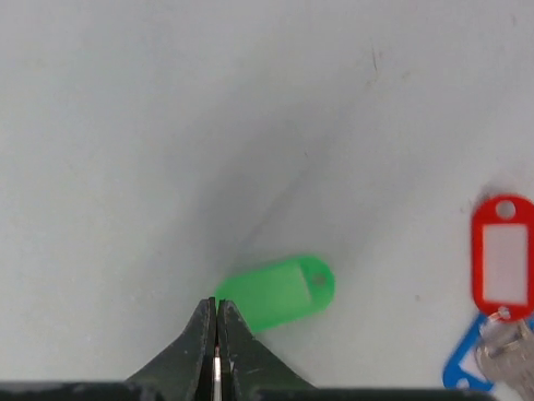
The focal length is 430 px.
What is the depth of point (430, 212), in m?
0.166
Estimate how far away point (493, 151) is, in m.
0.164
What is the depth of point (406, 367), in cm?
17.4
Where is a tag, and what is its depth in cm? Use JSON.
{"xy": [506, 222], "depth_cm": 15.9}
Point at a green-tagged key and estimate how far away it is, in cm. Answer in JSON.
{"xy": [283, 292], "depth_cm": 16.6}
